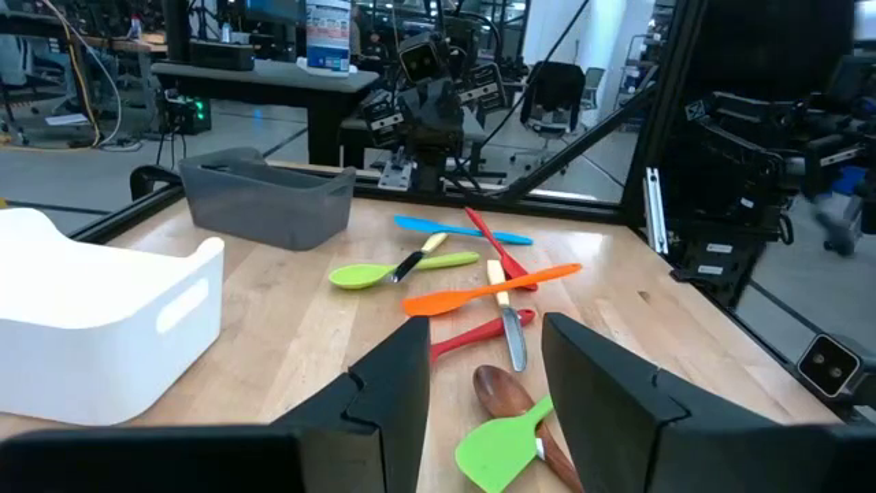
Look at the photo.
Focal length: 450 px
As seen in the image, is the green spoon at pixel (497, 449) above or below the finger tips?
below
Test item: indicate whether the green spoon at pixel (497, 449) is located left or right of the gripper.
right
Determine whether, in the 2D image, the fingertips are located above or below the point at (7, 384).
above
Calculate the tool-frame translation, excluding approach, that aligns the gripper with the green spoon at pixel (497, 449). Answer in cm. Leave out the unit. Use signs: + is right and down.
(2.5, 15.7)
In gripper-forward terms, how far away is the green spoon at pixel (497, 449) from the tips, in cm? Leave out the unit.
12.2
